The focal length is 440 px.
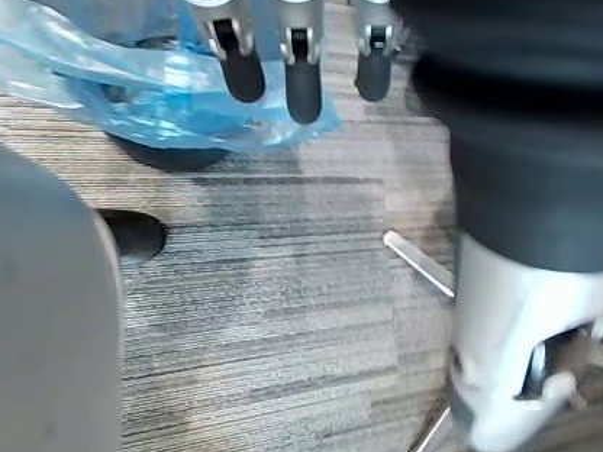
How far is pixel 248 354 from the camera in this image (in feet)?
1.945

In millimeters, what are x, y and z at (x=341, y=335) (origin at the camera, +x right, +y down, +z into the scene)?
(59, 154, 633)

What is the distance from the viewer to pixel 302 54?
13.7cm

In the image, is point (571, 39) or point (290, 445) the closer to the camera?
point (571, 39)

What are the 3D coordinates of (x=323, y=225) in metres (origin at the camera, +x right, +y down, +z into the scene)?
(0.035, -0.002, 0.635)

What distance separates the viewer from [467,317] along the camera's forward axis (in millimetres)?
77

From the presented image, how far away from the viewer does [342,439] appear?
2.052ft

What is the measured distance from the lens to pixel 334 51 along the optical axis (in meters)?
0.659

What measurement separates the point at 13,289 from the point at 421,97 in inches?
5.70

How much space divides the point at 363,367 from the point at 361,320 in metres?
0.064

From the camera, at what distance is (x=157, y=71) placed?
10.10 inches

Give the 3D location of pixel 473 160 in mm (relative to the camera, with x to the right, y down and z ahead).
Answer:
(24, -9, 59)

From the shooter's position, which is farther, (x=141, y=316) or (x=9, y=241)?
(x=141, y=316)

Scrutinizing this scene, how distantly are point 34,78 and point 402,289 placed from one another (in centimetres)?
53.6

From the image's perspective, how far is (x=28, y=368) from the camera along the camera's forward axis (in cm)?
15.2

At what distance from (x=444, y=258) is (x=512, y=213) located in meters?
0.670

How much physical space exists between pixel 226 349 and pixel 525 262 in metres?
0.558

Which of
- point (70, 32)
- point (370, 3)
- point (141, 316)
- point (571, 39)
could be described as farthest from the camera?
point (141, 316)

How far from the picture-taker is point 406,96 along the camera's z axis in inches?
27.39

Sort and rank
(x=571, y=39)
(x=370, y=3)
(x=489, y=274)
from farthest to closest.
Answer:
(x=370, y=3) → (x=489, y=274) → (x=571, y=39)

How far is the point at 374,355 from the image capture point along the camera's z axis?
25.49 inches

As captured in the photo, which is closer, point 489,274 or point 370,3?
point 489,274

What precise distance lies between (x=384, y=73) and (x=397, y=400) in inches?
23.69
